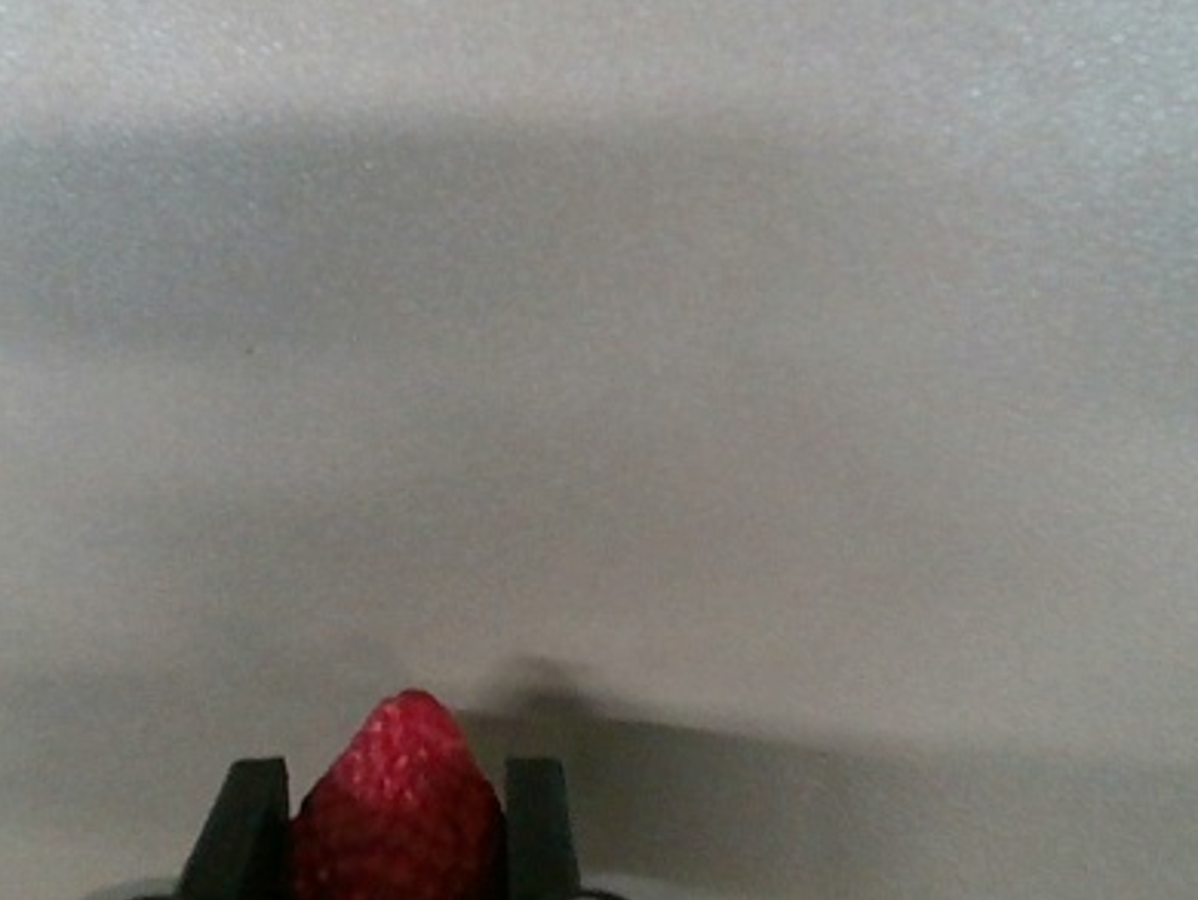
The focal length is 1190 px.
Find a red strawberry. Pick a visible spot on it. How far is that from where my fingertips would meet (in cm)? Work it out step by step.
Where the fingertips would meet: at (396, 827), depth ≈ 16.4 cm
Red strawberry: at (394, 837), depth ≈ 14.0 cm
Ahead = object depth - fingertip depth = 14.0 - 16.4 = -2.4 cm
Right of the fingertips ≈ 0.1 cm
Down from the fingertips ≈ -0.8 cm
Straight-line distance = √(ahead² + right² + down²) = √((-2.4)² + 0.1² + (-0.8)²) = 2.5 cm
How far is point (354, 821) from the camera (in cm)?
14.2
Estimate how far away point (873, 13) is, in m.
0.14
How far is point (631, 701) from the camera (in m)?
0.17
